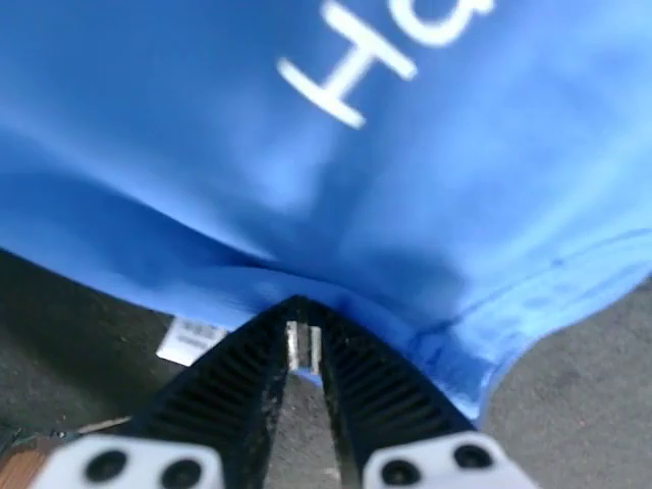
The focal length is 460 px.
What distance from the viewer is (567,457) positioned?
198mm

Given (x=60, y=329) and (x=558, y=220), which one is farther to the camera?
(x=60, y=329)

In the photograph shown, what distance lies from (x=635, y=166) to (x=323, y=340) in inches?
3.36

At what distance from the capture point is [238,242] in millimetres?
135

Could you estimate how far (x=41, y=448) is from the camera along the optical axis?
29.1 centimetres

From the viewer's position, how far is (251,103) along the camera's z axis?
116 millimetres

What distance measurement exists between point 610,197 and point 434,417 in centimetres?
7.3

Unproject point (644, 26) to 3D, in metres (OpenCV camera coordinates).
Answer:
(0.065, -0.042, 0.092)

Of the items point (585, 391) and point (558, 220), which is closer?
point (558, 220)

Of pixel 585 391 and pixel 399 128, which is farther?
pixel 585 391

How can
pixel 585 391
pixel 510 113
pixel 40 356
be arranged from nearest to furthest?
pixel 510 113 → pixel 585 391 → pixel 40 356

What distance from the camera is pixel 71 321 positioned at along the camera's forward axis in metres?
0.20

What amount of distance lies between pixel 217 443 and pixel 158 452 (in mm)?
10

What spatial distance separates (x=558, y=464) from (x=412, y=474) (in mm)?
167

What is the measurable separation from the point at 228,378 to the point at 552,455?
0.555 feet

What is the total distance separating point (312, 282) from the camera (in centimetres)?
13.6

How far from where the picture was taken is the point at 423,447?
77 millimetres

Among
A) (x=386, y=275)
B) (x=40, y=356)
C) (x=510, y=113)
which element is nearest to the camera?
(x=510, y=113)

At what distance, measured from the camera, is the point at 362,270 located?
0.13 meters

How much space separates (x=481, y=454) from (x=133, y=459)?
0.184ft

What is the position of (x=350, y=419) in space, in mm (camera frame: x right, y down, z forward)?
(6, 34, 88)

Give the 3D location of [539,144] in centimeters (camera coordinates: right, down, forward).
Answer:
(5.2, -2.3, 11.1)

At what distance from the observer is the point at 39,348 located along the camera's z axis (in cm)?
21.9
